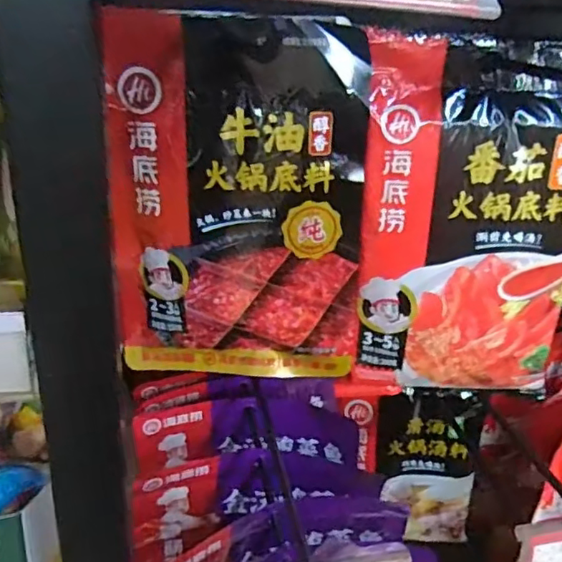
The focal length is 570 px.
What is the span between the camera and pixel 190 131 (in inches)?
13.07

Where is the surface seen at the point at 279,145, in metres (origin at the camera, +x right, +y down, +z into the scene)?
(-0.001, -0.078, 0.329)

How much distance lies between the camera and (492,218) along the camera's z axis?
1.147ft

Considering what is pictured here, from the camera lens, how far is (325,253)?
356 mm

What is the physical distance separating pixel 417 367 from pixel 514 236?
0.107 metres

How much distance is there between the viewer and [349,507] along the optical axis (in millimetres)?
421

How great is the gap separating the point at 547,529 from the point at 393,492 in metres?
0.285

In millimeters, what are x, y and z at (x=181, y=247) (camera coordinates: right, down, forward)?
(-62, -21, 356)

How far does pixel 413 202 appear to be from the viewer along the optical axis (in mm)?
344

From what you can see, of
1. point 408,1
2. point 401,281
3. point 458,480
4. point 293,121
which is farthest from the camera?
point 458,480

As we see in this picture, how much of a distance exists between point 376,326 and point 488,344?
77 millimetres

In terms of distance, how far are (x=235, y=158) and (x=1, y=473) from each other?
20.7 cm

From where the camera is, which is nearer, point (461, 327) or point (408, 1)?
point (408, 1)

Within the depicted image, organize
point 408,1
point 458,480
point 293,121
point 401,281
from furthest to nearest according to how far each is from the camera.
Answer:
point 458,480
point 401,281
point 293,121
point 408,1

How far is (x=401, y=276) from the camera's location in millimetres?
362

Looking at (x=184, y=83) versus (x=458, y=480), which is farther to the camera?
(x=458, y=480)

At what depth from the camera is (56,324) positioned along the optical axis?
0.222 m

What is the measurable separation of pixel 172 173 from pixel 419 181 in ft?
0.485

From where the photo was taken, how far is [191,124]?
33.1 cm

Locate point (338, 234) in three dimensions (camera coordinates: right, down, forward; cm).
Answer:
(3.5, -2.9, 35.2)

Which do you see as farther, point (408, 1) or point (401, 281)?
point (401, 281)

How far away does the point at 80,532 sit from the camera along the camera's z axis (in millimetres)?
269

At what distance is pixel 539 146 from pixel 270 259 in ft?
0.570
